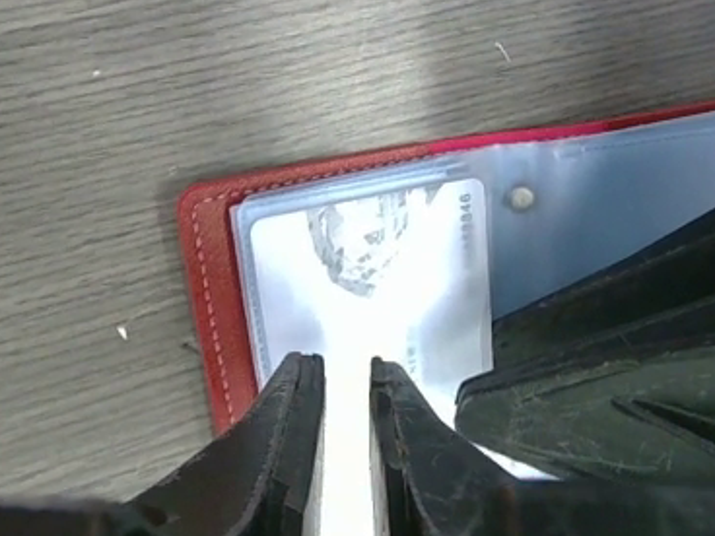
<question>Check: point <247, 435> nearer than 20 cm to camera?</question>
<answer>yes</answer>
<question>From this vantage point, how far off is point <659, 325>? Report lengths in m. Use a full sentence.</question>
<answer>The camera is separated from point <659, 325> by 0.139 m.</answer>
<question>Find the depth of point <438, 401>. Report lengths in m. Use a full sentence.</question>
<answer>Seen from the camera, point <438, 401> lies at a depth of 0.183 m.</answer>
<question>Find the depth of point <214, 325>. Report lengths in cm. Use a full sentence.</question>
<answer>Along the camera's viewing axis, point <214, 325> is 16.7 cm out.</answer>
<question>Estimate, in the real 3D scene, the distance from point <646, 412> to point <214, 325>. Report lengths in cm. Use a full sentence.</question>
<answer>distance from point <646, 412> to point <214, 325> is roughly 9.0 cm</answer>
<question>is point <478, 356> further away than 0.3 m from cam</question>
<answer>no</answer>
